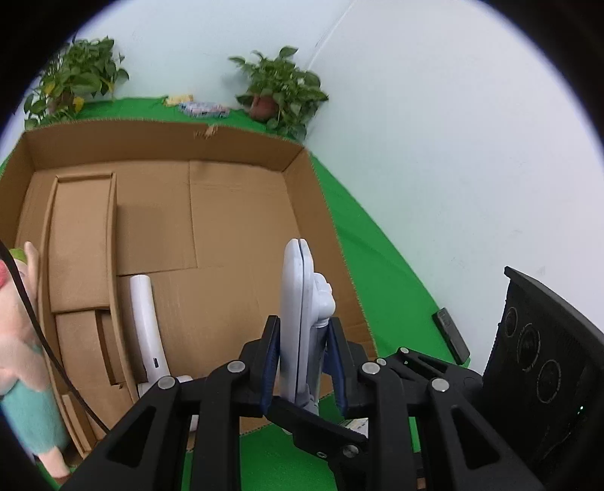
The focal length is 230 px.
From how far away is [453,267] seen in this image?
1.786 feet

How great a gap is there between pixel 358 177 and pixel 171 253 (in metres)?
0.688

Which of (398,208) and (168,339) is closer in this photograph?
(168,339)

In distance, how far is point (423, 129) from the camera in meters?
0.542

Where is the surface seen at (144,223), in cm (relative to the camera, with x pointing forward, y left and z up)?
(22.8, 19.1, 4.4)

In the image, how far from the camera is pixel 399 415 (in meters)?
0.052

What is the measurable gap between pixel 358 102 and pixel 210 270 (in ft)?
2.621

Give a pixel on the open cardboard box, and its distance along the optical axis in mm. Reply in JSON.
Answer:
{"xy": [234, 212], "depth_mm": 309}

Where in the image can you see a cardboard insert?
[81, 261]

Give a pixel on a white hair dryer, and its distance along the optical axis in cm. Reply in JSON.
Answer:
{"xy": [145, 325], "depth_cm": 16.9}

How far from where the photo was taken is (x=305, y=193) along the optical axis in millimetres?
355

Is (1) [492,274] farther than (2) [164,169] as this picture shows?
Yes

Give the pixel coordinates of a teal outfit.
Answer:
(34, 415)

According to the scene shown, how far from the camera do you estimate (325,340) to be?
4.30 inches

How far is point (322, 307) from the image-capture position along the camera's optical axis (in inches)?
4.05

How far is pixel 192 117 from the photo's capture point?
67.5 centimetres

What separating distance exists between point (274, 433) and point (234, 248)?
0.238 meters

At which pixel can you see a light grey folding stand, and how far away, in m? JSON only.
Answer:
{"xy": [300, 302], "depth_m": 0.093}

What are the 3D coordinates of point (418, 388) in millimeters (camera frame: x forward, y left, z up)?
(67, -41, -46)

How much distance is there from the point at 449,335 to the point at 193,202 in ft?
2.033

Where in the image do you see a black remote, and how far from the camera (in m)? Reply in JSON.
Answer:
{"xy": [451, 334], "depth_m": 0.492}

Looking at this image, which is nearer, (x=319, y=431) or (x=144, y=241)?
(x=319, y=431)

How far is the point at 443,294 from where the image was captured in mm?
574
